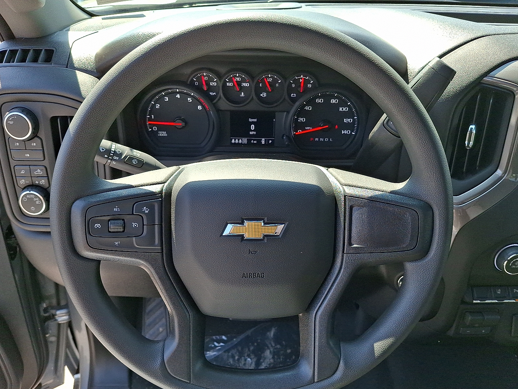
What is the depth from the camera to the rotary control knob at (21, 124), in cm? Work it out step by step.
Opposite edges: (3, 124), (38, 124)
True span across the view ≈ 4.8 cm
Span in the image = 38 − 3 = 35 px
Focal length ≈ 410 px
Distance from the camera = focal length × true span / span in the image = 410 × 4.8 / 35 = 56.2 cm
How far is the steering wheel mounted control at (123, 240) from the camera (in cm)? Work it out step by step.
Opposite edges: (85, 223), (161, 223)
True span across the view ≈ 7.7 cm
Span in the image = 161 − 85 = 76 px
Distance from the camera = focal length × true span / span in the image = 410 × 7.7 / 76 = 41.5 cm
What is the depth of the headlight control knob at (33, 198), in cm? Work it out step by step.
Opposite edges: (18, 200), (49, 200)
True span across the view ≈ 4.4 cm
Span in the image = 49 − 18 = 31 px
Distance from the camera = focal length × true span / span in the image = 410 × 4.4 / 31 = 58.2 cm
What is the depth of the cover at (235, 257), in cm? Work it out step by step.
Opposite edges: (171, 239), (333, 239)
True span across the view ≈ 16.4 cm
Span in the image = 333 − 171 = 162 px
Distance from the camera = focal length × true span / span in the image = 410 × 16.4 / 162 = 41.5 cm
